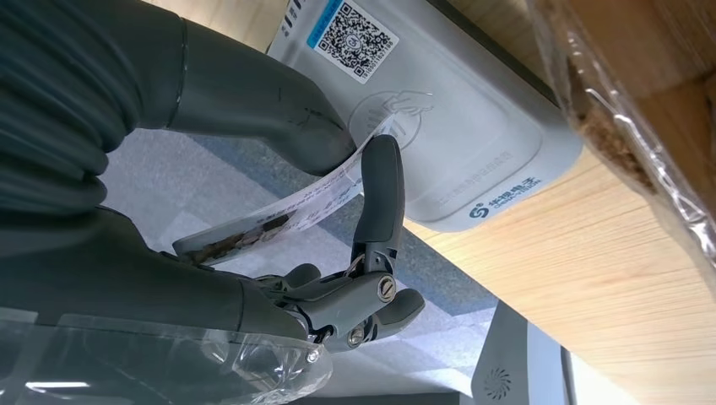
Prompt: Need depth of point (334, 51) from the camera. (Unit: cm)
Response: 13.0 centimetres, roughly.

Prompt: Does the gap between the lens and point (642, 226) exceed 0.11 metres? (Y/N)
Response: Y

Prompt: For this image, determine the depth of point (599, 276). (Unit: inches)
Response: The camera is 9.3 inches from point (599, 276).

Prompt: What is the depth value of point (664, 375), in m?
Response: Roughly 0.320 metres.

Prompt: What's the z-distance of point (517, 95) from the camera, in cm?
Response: Roughly 12.9 centimetres from the viewpoint.

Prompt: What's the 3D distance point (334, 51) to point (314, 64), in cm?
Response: Looks like 1.0 centimetres.

